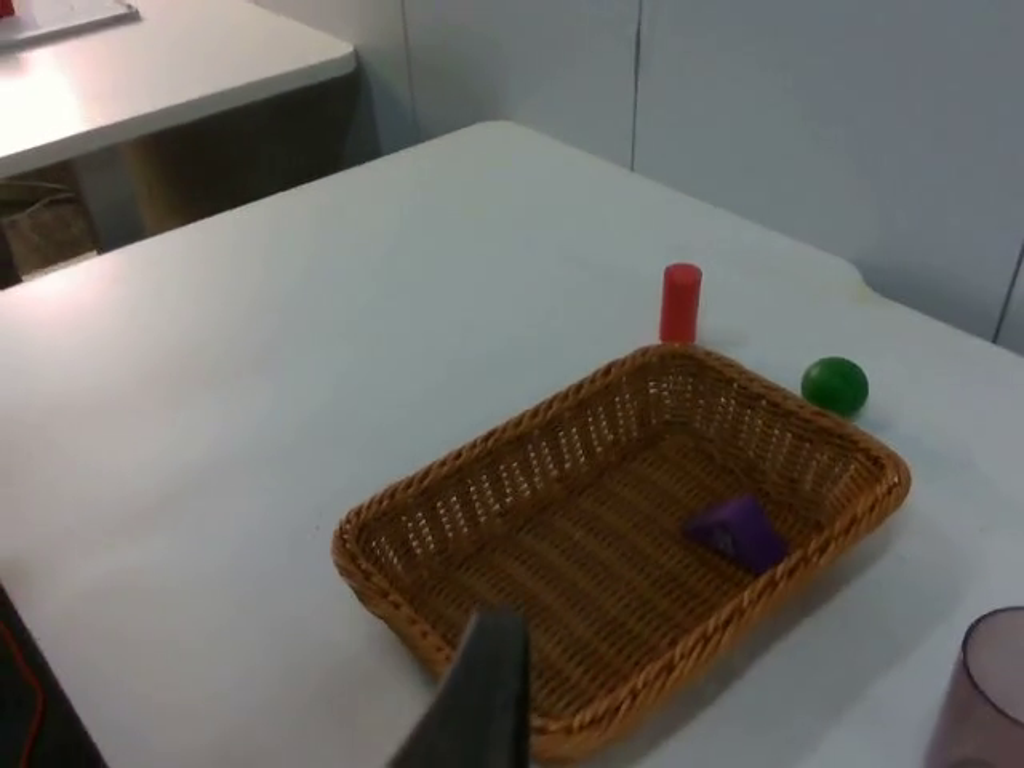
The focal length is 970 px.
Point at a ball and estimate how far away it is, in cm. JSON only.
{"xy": [834, 383], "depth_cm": 67.7}
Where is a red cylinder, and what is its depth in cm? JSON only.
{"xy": [680, 288], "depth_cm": 75.1}
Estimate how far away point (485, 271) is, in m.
0.89
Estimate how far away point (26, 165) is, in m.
1.13
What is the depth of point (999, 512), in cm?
61.9
